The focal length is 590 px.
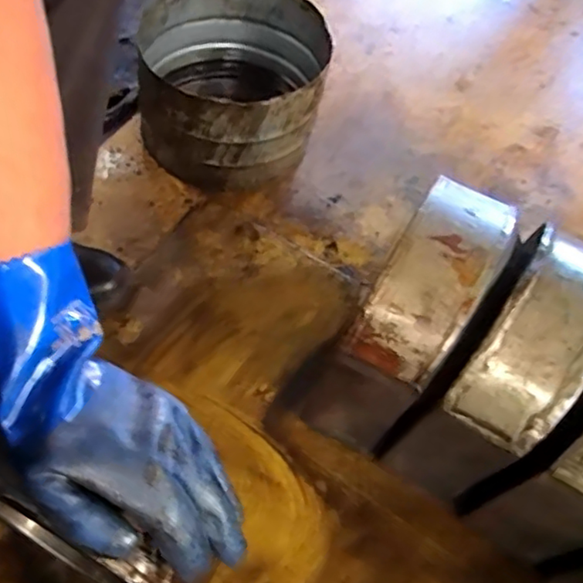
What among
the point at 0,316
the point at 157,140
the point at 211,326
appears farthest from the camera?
the point at 157,140

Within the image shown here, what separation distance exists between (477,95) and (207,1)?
46.3cm

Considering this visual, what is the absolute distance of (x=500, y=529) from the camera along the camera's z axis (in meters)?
0.617

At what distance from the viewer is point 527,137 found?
3.393 feet

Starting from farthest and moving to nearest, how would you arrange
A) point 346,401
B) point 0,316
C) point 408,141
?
point 408,141, point 346,401, point 0,316

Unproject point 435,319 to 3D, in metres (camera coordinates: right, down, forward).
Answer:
(0.115, 0.026, 0.515)

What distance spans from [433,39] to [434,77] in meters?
0.107

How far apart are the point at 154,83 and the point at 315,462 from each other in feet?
1.679

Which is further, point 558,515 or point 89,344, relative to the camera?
point 558,515

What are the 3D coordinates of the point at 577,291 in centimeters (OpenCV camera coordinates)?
(22.5, 0.4, 53.0)

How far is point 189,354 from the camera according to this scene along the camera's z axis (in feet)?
2.301

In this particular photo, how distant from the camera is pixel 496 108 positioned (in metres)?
1.065

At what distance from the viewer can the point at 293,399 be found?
691 mm

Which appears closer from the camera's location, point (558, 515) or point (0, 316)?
point (0, 316)

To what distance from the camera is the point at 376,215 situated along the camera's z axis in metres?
0.888

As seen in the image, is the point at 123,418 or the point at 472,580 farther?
the point at 472,580

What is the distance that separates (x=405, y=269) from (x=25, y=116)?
12.78 inches

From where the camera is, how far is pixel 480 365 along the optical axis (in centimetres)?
50.8

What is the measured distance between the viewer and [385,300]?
1.718 feet

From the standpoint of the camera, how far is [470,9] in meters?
1.220

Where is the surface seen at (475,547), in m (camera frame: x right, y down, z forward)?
(0.189, 0.270, 0.634)

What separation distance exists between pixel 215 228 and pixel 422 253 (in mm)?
361

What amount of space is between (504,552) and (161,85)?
2.199ft
